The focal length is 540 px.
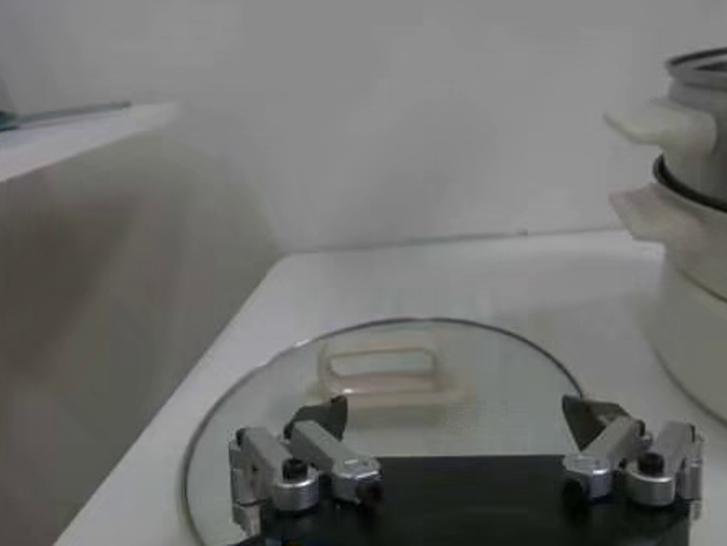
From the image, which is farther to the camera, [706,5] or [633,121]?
[706,5]

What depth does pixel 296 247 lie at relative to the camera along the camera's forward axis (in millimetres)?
735

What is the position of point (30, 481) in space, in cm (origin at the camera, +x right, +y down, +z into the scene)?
(-58.0, 36.5, 100.5)

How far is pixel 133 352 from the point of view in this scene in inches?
33.50

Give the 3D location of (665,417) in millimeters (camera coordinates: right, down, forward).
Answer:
(205, 98, 341)

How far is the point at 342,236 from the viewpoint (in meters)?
0.718

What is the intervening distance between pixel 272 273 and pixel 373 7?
1.082 feet

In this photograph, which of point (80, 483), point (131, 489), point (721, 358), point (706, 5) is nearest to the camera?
point (721, 358)

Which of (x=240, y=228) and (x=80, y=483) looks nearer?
(x=240, y=228)

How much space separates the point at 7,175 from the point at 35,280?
1.725 ft

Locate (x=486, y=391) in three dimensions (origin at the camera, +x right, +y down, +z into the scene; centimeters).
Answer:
(9.2, 8.9, 39.5)

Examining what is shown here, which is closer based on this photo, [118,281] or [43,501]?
[118,281]

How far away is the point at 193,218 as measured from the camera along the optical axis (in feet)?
2.435

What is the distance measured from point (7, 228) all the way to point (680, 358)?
840 mm

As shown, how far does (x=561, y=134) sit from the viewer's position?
61.6 centimetres

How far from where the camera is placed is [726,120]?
259 mm

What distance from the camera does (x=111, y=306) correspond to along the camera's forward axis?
2.697 ft

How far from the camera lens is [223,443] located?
39.5cm

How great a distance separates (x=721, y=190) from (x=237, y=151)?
0.558 meters

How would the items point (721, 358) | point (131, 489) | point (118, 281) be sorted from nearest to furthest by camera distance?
point (721, 358) < point (131, 489) < point (118, 281)

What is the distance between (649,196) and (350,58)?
40.0 centimetres

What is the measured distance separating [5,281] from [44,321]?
0.074 metres

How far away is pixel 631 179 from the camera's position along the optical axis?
621mm
